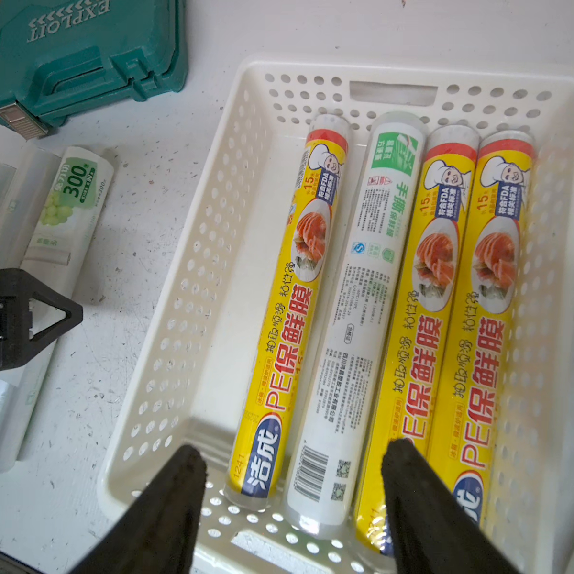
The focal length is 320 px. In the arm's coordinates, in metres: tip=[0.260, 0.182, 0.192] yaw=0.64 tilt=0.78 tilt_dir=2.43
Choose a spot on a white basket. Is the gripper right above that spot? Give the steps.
White basket: at (189, 383)
Going straight down, the gripper lands at: (325, 422)
Offset right in the picture ~ -0.121 m
Offset up in the picture ~ 0.024 m
Picture right, in the arm's axes = (cos(yaw), sin(yaw)) = (cos(0.64), sin(0.64)) = (0.802, 0.597)
Picture up, in the arm's axes = (-sin(yaw), cos(yaw)) = (-0.597, 0.802)
Move = offset right * picture right + offset up * picture up = -0.121 * (0.802, 0.597) + 0.024 * (-0.597, 0.802) = (-0.111, -0.053) m
New position = tip + move = (0.260, 0.182) + (-0.111, -0.053) = (0.149, 0.129) m
Length of the move = sqrt((-0.111)**2 + (-0.053)**2) = 0.123 m
Lined up (within 0.02 m)? 0.123 >= 0.02, so no
